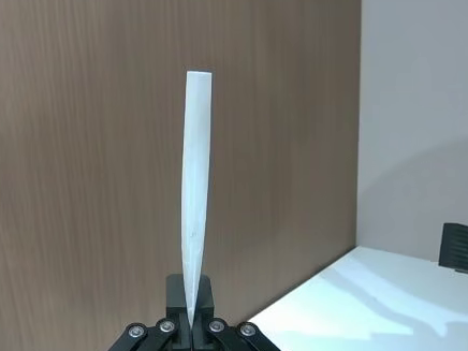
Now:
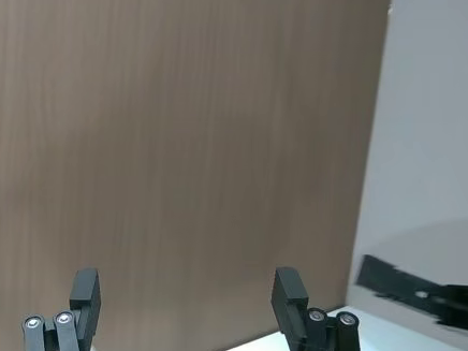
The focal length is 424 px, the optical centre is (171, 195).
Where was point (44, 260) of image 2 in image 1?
[24, 272]
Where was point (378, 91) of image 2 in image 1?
[365, 9]
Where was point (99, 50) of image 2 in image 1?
[40, 6]
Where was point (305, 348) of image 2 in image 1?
on the gripper
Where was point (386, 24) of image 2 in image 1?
out of view
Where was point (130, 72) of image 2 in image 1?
[84, 28]
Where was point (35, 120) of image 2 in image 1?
out of view
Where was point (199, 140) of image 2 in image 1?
[179, 97]
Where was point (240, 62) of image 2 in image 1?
out of view
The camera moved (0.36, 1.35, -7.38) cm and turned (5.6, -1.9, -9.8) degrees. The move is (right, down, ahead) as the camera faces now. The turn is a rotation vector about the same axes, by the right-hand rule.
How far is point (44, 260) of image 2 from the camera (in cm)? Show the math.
In image 1: (24, 272)
Lens distortion: small
With the camera's turn undone = (24, 272) rotated by (-5.6, 1.9, 9.8) degrees = (22, 289)
Disparity in y = 289 - 260 = 29 px
Pixels from centre = 289 - 195 = 94 px
Depth = (focal length · move down - pixels from centre · move ahead) / disparity = (424 · 1.35 - 94 · (-7.38)) / 29 = (572.4 - (-693.72)) / 29 = 1266.12 / 29 = 43.7 cm
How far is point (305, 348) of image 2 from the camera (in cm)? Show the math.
In image 1: it moves with the camera, so can't triangulate
Depth ≈ 15.1 cm
